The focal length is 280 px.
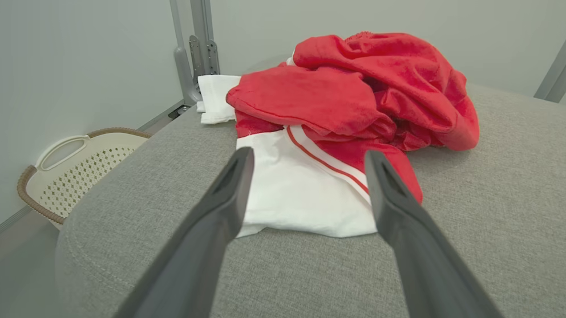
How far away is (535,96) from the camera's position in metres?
0.630

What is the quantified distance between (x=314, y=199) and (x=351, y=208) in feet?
0.098

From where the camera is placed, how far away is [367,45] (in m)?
0.253

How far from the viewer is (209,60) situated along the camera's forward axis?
90.7cm

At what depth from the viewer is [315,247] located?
205 mm

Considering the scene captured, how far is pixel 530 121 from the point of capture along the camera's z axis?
323 millimetres

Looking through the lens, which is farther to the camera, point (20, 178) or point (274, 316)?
point (20, 178)

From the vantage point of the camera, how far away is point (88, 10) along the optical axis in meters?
0.534

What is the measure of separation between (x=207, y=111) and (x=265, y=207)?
159 millimetres

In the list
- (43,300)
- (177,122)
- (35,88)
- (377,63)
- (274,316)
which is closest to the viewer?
(274,316)

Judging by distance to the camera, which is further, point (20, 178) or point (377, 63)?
point (20, 178)

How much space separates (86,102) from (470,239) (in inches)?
27.80

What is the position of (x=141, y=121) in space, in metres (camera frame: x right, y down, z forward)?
(-0.376, -0.101, 0.753)

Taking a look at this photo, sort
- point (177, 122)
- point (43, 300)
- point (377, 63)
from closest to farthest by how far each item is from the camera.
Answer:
1. point (377, 63)
2. point (177, 122)
3. point (43, 300)

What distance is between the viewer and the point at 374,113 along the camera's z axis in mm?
213

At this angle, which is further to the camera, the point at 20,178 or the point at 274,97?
the point at 20,178

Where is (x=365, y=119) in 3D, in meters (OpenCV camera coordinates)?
(0.064, -0.031, 0.212)

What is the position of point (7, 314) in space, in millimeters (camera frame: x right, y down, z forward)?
(-418, 236, 427)

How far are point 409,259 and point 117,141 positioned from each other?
709 mm

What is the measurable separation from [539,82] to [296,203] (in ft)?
2.485

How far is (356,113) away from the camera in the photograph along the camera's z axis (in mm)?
210

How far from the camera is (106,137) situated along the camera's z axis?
0.628 meters

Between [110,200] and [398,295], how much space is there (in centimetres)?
24.1
